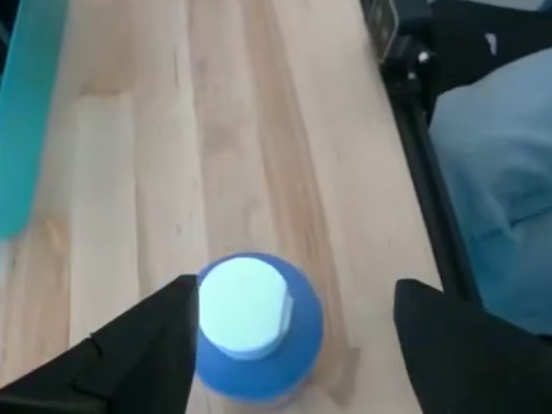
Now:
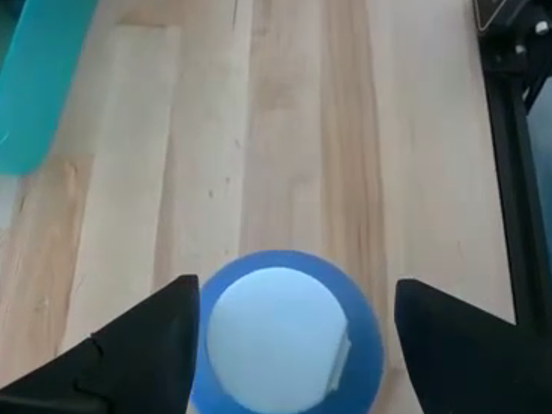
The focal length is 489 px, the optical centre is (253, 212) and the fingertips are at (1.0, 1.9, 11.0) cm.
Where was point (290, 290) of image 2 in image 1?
[249, 273]
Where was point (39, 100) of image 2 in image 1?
[20, 170]
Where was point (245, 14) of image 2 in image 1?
[185, 74]
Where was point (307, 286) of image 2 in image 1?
[261, 269]
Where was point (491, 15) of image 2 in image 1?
[384, 51]
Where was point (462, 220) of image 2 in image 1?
[389, 219]
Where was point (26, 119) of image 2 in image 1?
[11, 189]
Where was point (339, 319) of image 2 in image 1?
[283, 285]
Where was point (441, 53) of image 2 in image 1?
[352, 85]
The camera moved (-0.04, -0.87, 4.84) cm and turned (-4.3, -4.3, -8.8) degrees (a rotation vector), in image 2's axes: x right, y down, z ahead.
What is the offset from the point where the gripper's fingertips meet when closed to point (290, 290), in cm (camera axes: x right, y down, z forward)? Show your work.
In image 1: (249, 273)
Lens distortion: small
Without the rotation = (249, 273) rotated by (4.3, 4.3, 8.8) degrees = (279, 238)
Disparity in y = 238 − 290 = -52 px
Pixels from centre = 238 − 212 = 26 px
Depth = (focal length × move down − pixels from centre × move ahead) / disparity = (489 × (-0.87) − 26 × 4.84) / (-52) = (-425.43 − 125.84) / (-52) = -551.27 / (-52) = 10.6 cm
Right of the camera = (x − centre x) × depth / focal length = (290 − 253) × 10.6 / 489 = 0.8 cm
Down from the camera = (y − centre y) × depth / focal length = (290 − 212) × 10.6 / 489 = 1.7 cm
From the fingertips = (right, down, depth) − fingertips = (0.8, 1.7, 10.6) − (1.0, 1.9, 11.0) = (-0.2, -0.2, -0.4) cm
If I closed now, would that point be between the fingertips? yes
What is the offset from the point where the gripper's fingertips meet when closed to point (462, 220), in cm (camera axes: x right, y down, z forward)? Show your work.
In image 1: (389, 219)
Lens distortion: small
Without the rotation = (389, 219) rotated by (4.3, 4.3, 8.8) degrees = (429, 206)
Disparity in x = 429 − 462 = -33 px
Pixels from centre = 429 − 253 = 176 px
Depth = (focal length × move right − pixels from centre × move ahead) / disparity = (489 × (-0.04) − 176 × 4.84) / (-33) = (-19.56 − 851.84) / (-33) = -871.4 / (-33) = 26.4 cm
Right of the camera = (x − centre x) × depth / focal length = (462 − 253) × 26.4 / 489 = 11.3 cm
Down from the camera = (y − centre y) × depth / focal length = (220 − 212) × 26.4 / 489 = 0.4 cm
From the fingertips = (right, down, depth) − fingertips = (11.3, 0.4, 26.4) − (1.0, 1.9, 11.0) = (10.3, -1.5, 15.4) cm
If I closed now, would that point be between the fingertips? no
